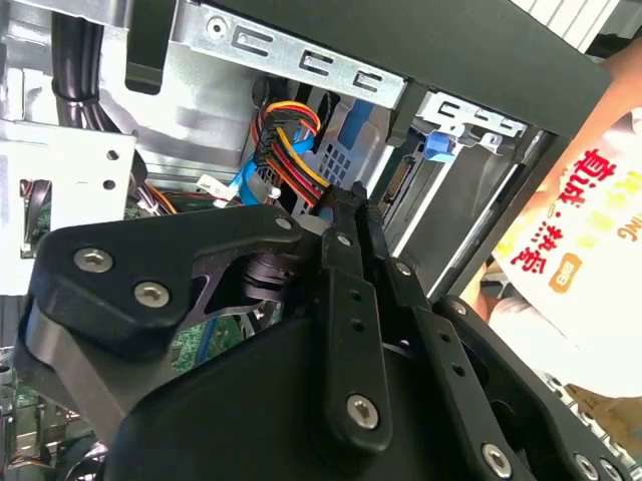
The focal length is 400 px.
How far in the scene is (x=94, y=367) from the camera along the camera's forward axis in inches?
2.48

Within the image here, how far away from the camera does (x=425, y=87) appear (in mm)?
150

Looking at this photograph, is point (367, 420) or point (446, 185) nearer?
point (367, 420)

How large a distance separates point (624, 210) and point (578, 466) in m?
0.704

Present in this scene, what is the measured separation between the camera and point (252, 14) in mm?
105

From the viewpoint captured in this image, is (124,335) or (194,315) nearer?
(124,335)

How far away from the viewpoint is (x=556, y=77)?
18.1 cm

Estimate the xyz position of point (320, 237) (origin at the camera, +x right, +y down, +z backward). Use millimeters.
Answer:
(0, 0, -122)

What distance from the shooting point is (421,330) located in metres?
0.093

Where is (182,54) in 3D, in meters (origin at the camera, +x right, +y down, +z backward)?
(-0.090, -0.121, -0.258)

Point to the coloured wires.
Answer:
(300, 167)

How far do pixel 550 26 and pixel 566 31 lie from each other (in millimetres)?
31

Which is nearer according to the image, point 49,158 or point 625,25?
point 49,158

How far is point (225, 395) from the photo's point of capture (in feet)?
0.207

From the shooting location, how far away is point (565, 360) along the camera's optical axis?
28.70 inches

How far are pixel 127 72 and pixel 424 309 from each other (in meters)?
0.100

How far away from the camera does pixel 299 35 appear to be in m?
0.114

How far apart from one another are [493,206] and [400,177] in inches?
2.81
